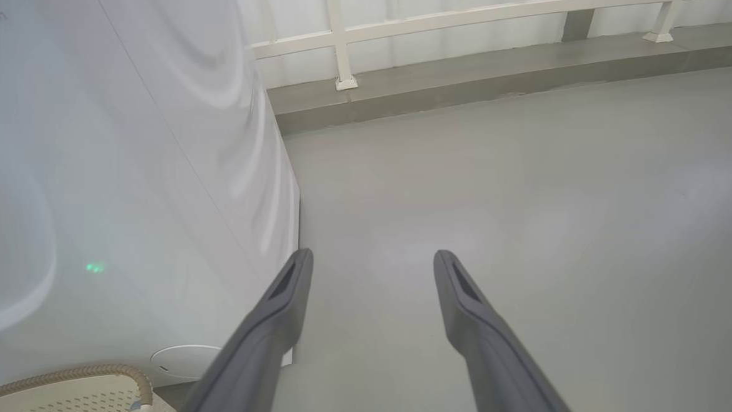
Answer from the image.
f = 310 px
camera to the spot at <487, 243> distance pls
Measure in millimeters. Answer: About 546 mm.
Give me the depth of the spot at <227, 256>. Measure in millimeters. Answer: About 281 mm.
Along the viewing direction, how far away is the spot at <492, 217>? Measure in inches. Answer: About 23.3 in.
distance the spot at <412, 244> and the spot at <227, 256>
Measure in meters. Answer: About 0.359 m.
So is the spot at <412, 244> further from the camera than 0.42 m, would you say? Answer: Yes.
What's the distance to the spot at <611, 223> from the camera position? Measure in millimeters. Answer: About 542 mm.
